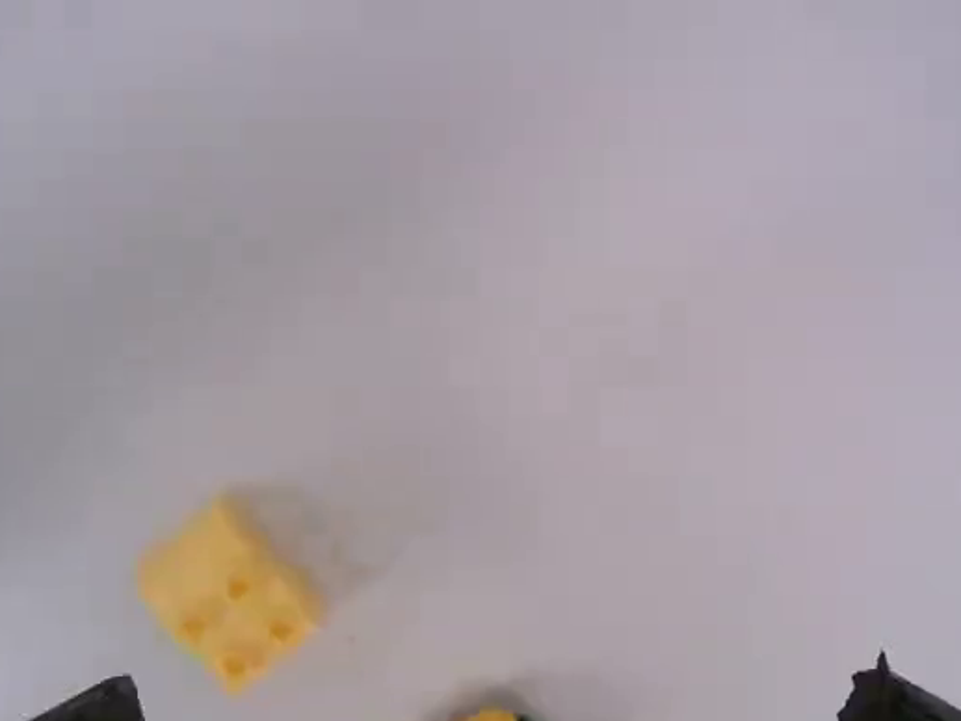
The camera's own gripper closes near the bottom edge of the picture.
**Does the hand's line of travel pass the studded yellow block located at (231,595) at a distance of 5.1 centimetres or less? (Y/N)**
N

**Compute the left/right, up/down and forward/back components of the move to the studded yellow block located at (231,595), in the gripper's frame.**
left 7.3 centimetres, down 4.9 centimetres and forward 9.1 centimetres

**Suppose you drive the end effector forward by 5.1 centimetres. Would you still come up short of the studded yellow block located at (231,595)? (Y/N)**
Y

